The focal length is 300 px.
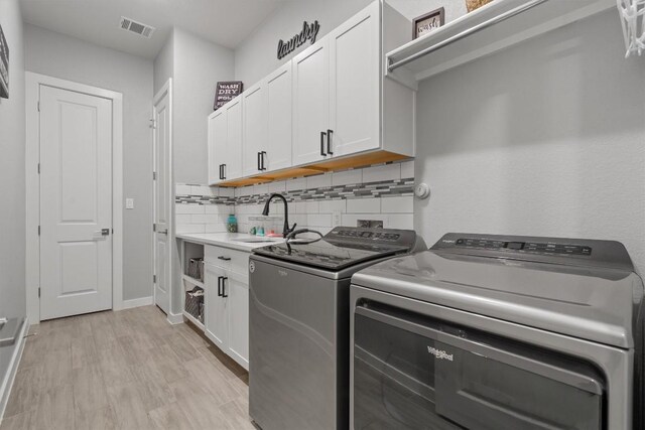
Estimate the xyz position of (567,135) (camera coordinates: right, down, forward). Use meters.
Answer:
(0.91, -0.30, 1.13)

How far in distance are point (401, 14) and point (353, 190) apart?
0.99 meters

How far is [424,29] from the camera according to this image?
4.78 feet

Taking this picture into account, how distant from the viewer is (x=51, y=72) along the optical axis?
3035 millimetres

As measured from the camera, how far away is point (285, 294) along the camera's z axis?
1.31m

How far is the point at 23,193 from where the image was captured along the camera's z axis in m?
2.77

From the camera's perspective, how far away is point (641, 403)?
0.66m

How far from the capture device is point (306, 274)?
1.21m

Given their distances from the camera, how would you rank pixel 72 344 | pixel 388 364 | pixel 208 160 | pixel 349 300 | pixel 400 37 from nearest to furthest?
pixel 388 364
pixel 349 300
pixel 400 37
pixel 72 344
pixel 208 160

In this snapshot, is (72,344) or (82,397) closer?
(82,397)

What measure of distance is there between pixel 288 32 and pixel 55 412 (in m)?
2.98

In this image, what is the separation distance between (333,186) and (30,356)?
2.60 metres

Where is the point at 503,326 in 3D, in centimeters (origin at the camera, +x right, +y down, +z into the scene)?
(40, 25, 67)

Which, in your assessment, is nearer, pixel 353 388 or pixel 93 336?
pixel 353 388

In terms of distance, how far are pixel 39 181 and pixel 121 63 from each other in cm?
154

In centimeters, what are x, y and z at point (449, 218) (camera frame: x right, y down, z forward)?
(62, 1, 147)

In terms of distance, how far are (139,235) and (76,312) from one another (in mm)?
975

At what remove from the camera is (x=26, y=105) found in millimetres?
2881

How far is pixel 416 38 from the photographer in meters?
1.38

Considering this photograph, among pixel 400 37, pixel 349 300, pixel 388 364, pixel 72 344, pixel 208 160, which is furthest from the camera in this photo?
pixel 208 160

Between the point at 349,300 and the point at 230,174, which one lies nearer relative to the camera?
the point at 349,300

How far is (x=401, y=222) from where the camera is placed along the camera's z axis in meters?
1.65

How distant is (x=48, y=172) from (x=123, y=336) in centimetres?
182
